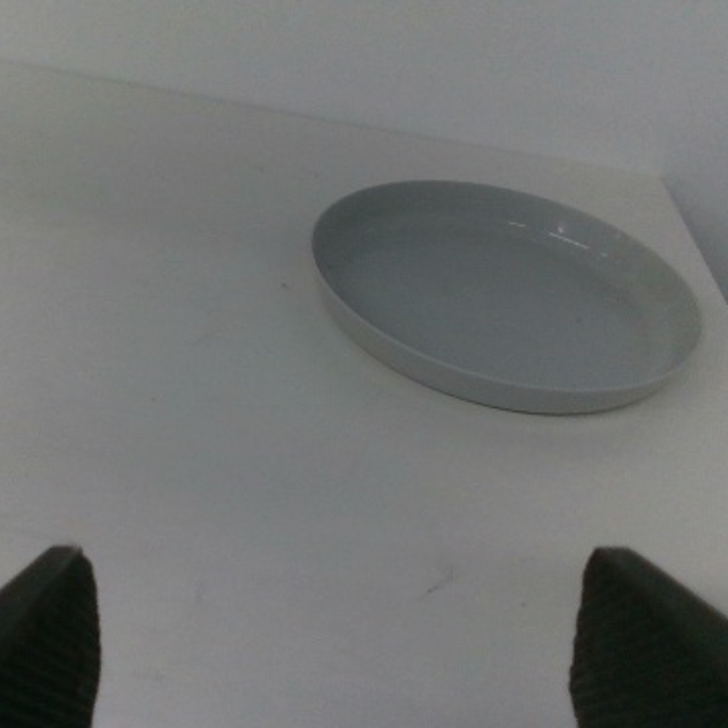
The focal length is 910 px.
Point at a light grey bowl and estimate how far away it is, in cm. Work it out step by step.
Location: (500, 294)
Edges: (313, 251), (694, 346)
Size in pixels = sqrt((694 - 313)^2 + (346 - 251)^2) = 393 px
Real size ≈ 18.0 cm
Depth = focal length * real size / size in pixels = 910 * 18.0 / 393 = 41.7 cm
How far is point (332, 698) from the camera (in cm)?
25.5
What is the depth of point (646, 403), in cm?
39.5
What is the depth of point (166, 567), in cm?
28.5
